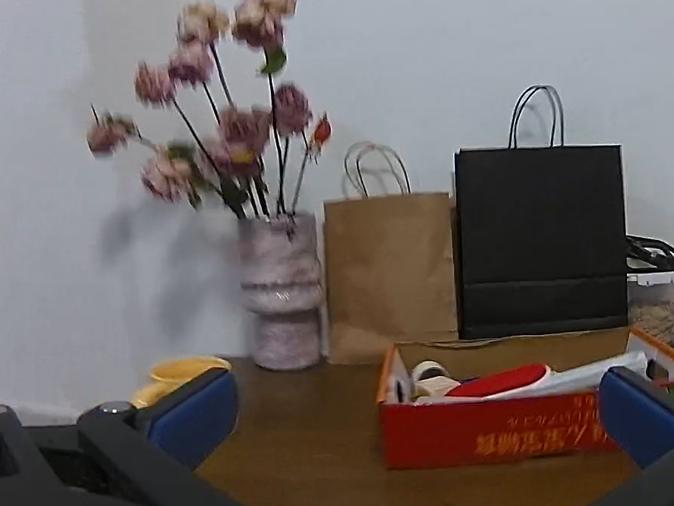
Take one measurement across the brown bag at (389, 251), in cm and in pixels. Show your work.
True span ≈ 20.8 cm
Edge pixels: (325, 255), (452, 249)
Apparent span = sqrt((452 - 325)^2 + (255 - 249)^2) = 127 px
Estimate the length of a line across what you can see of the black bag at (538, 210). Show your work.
True span ≈ 26.0 cm
Edge pixels: (456, 215), (624, 205)
Apparent span = sqrt((624 - 456)^2 + (215 - 205)^2) = 168 px
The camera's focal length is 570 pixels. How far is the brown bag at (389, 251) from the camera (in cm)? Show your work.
Depth = focal length * true span / apparent span = 570 * 20.8 / 127 = 93.4 cm
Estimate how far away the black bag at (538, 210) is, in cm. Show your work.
Depth = focal length * true span / apparent span = 570 * 26.0 / 168 = 88.2 cm
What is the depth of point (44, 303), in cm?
97.3
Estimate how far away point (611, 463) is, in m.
0.486
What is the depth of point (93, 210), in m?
0.962
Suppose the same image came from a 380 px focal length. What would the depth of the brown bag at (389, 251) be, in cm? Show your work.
Depth = focal length * true span / apparent span = 380 * 20.8 / 127 = 62.2 cm
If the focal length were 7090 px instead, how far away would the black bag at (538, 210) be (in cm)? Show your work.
Depth = focal length * true span / apparent span = 7090 * 26.0 / 168 = 1097.3 cm
